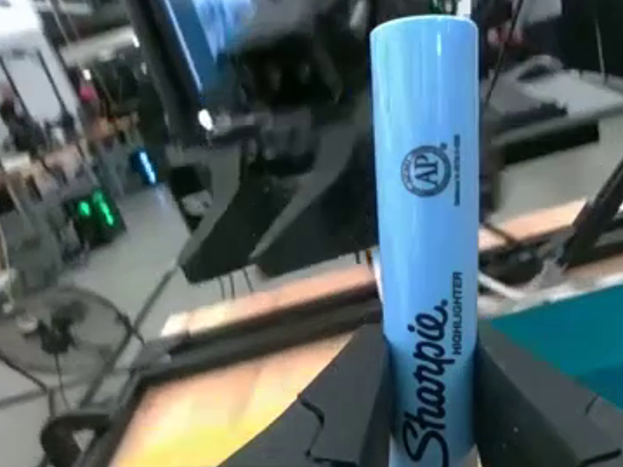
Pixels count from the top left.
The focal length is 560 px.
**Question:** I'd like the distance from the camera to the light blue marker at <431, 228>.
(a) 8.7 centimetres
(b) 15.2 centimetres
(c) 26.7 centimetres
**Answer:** (a) 8.7 centimetres

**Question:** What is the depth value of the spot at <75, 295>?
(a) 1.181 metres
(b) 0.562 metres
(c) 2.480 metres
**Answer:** (c) 2.480 metres

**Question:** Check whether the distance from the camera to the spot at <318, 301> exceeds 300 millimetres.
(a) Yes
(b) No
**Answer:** (a) Yes

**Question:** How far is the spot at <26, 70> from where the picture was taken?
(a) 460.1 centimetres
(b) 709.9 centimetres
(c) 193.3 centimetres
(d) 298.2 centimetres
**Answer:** (a) 460.1 centimetres

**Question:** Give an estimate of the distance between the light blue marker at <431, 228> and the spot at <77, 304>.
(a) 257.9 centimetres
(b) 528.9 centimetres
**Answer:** (a) 257.9 centimetres

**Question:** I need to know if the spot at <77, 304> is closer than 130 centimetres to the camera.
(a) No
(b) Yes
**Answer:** (a) No

